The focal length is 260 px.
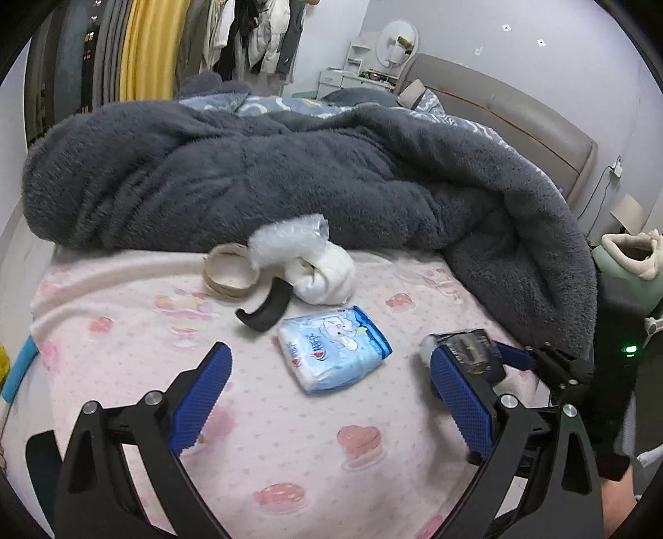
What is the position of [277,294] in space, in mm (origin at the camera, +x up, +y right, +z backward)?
(-16, -44, -212)

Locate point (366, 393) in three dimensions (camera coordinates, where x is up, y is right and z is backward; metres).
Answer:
(-0.084, 0.026, -0.168)

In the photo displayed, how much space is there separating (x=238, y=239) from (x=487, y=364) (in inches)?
9.54

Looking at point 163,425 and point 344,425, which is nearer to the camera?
point 163,425

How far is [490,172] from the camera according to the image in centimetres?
24.8

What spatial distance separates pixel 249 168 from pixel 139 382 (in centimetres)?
22.7

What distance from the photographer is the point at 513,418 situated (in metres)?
0.056

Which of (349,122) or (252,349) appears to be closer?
(252,349)

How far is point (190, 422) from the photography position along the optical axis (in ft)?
0.225

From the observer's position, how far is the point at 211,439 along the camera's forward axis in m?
0.118

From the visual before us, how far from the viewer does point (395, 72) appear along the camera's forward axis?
1608 mm

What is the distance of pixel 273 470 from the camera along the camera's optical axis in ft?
0.375

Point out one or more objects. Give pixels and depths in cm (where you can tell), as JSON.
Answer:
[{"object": "beige headboard", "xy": [517, 112], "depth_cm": 104.9}, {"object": "white wad", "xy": [326, 275], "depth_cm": 20.5}, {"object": "pink patterned sheet", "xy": [290, 435], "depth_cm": 13.4}, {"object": "bubble wrap wad", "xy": [290, 240], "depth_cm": 20.0}, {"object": "cardboard tape ring", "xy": [227, 271]}, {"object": "light blue tissue pack", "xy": [332, 348], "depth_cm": 17.1}]

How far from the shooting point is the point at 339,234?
26.7 cm

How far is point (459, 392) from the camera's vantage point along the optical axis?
0.082 meters

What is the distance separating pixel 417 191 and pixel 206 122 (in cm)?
33.1

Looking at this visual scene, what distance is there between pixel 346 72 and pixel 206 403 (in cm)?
251.5

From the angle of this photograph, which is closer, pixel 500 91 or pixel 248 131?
pixel 248 131
